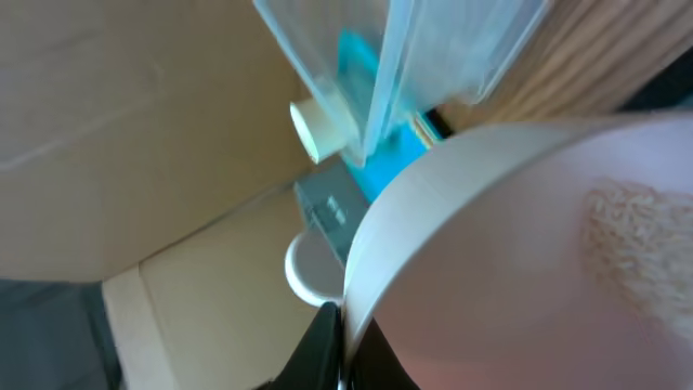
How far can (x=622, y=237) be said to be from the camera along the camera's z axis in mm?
118

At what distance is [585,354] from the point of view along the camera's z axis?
0.419ft

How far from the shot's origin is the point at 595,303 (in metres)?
0.129

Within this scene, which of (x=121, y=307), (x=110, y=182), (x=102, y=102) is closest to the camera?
(x=102, y=102)

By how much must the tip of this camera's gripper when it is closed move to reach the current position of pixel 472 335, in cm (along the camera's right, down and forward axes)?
(5.0, 1.9, 3.9)

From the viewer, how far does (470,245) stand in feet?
0.415

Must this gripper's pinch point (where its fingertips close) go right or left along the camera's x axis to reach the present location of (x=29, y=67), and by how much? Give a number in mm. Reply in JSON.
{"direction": "left", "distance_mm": 380}

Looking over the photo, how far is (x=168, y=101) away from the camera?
0.588 meters

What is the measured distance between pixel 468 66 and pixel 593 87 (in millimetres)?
79

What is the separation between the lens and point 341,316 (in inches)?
3.43

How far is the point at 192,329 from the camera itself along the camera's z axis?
1.145 m

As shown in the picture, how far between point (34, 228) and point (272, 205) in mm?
710

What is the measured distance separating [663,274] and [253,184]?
1029 millimetres

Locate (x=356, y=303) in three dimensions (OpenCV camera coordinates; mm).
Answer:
(3, 25, 78)

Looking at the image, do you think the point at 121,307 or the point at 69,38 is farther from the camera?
the point at 121,307

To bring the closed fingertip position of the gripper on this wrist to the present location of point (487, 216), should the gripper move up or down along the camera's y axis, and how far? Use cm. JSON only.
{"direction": "up", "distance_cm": 2.7}

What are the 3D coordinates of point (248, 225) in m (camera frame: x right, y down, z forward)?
(-0.342, 0.116, 1.269)

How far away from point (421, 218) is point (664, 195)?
87 mm

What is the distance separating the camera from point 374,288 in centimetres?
7.5

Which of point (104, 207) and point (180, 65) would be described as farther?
point (104, 207)

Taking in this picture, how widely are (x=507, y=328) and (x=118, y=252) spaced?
3.567 ft

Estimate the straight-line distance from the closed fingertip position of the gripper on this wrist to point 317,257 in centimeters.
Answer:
68.7

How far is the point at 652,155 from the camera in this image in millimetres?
100

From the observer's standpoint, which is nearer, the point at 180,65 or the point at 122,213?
the point at 180,65

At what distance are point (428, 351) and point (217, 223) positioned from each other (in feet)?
4.063

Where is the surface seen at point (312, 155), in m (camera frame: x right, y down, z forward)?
(-0.040, -0.049, 0.451)

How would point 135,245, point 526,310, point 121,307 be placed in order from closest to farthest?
point 526,310
point 135,245
point 121,307
